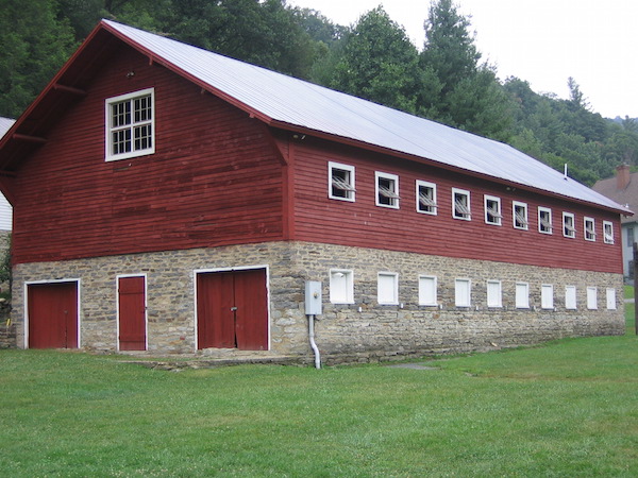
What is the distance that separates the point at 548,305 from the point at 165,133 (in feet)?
59.8

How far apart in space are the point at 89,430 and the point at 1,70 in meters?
42.8

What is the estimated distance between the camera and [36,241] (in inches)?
1123

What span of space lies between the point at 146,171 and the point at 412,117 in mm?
14921

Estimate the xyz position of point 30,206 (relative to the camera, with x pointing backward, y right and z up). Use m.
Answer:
(-28.80, -9.44, 1.06)

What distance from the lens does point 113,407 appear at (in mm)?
15141

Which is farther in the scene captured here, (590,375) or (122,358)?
(122,358)

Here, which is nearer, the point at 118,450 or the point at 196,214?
the point at 118,450

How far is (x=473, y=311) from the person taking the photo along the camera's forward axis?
3048 cm

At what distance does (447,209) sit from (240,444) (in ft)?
62.6

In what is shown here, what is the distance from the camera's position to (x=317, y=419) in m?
13.5

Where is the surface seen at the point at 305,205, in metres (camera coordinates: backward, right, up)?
(-23.34, -0.35, 0.89)

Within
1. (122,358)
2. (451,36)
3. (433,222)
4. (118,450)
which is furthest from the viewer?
(451,36)

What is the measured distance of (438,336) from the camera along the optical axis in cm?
2819

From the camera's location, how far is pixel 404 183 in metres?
27.3

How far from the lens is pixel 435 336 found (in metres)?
28.0

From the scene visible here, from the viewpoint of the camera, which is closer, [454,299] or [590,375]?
[590,375]

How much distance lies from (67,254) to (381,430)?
1774 cm

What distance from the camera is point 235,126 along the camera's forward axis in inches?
946

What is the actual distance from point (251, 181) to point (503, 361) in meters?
8.54

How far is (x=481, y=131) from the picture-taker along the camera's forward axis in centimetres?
6350

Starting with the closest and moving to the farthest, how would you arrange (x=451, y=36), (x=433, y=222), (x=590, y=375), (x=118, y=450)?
(x=118, y=450) < (x=590, y=375) < (x=433, y=222) < (x=451, y=36)

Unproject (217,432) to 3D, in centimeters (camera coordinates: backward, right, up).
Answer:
(-1239, -143, -273)
